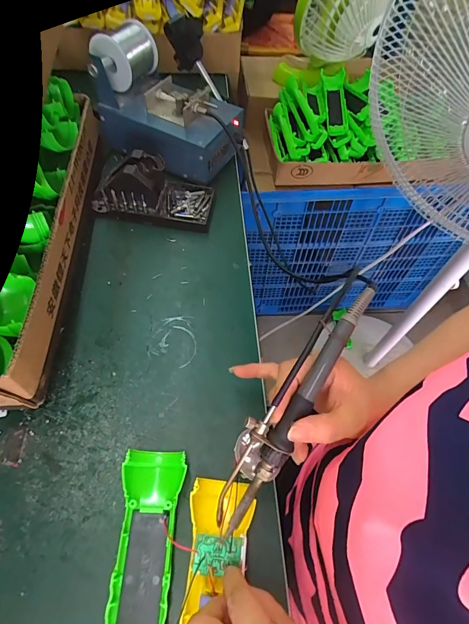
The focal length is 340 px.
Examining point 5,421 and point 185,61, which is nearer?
point 5,421

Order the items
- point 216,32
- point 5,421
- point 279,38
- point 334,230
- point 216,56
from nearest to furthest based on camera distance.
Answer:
point 5,421
point 216,32
point 216,56
point 334,230
point 279,38

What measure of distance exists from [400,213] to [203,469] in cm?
81.9

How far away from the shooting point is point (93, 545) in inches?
10.99

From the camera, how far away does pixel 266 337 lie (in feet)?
2.105

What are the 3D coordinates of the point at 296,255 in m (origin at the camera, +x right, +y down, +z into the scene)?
(0.174, -0.161, 0.969)

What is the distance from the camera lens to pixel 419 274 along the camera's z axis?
44.04 inches

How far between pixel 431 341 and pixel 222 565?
0.265 m

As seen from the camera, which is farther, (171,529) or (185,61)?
(185,61)

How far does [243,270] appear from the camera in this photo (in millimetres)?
432

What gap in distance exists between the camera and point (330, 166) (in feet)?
2.405

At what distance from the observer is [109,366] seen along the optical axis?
0.357 m

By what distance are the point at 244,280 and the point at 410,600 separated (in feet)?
1.066

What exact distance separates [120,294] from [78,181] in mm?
143

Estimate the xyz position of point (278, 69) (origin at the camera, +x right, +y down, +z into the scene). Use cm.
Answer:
(10.7, -58.6, 82.7)

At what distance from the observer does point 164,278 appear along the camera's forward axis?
0.419 metres

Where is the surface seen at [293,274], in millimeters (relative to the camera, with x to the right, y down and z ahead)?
(178, -115, 1042)

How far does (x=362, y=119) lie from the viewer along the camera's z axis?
737 mm

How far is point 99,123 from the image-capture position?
0.502 meters

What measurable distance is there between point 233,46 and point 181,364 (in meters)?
0.620

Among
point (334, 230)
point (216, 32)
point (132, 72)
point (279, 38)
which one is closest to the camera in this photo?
point (132, 72)

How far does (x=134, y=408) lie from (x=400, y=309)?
118.4 cm

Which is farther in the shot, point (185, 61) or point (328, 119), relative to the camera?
point (328, 119)
